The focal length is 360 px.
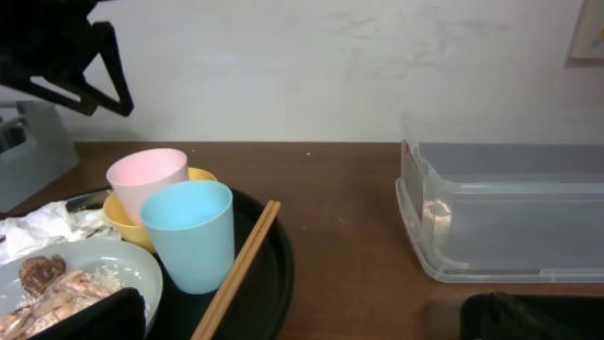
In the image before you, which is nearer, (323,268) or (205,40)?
(323,268)

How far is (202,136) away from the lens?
0.655 m

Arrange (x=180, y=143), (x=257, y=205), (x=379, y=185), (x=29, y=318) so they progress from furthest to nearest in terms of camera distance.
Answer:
(x=180, y=143) > (x=379, y=185) > (x=257, y=205) > (x=29, y=318)

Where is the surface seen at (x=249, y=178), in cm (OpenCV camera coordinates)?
(-7.7, 1.2, 52.5)

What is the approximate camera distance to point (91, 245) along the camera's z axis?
35.7cm

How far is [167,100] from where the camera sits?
2.067ft

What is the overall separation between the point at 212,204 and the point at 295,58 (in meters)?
0.323

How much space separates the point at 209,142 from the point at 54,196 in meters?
0.251

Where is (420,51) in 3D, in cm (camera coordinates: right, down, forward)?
(18.1, -18.1, 54.0)

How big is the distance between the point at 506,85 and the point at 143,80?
59.7 centimetres

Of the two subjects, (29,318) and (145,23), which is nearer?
(29,318)

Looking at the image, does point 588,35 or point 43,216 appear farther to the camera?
point 588,35

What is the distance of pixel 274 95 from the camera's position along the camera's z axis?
60.3 centimetres

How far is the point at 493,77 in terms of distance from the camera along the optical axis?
544 mm

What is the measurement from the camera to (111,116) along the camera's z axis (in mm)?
659

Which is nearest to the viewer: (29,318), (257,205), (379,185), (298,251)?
(29,318)

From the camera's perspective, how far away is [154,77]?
612 mm

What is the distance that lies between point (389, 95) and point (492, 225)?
331 mm

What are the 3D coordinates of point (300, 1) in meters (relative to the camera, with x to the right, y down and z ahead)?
(-0.001, -0.248, 0.529)

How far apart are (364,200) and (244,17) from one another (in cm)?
33.2

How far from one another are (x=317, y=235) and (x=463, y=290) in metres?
0.157

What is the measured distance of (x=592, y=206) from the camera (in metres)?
0.274

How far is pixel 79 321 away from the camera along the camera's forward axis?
0.073 meters
